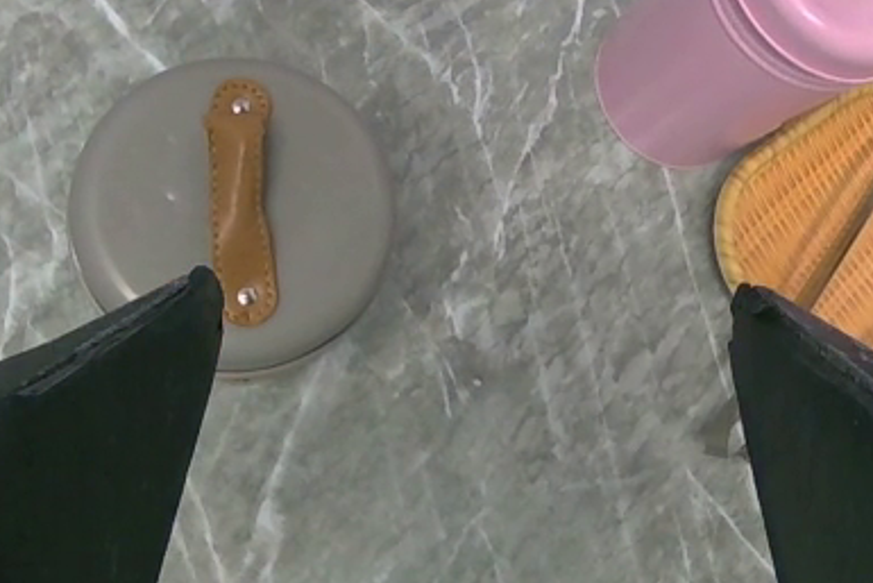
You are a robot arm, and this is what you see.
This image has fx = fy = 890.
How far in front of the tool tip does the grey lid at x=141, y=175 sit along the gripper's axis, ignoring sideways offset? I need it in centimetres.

Close to 10.1 centimetres.

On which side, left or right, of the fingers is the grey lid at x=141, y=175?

The answer is left.

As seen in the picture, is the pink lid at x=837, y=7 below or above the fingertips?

In the picture, the pink lid at x=837, y=7 is above the fingertips.

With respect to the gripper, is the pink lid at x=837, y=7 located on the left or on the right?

right

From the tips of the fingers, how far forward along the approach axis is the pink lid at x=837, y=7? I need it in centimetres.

Estimated 21.1 centimetres.

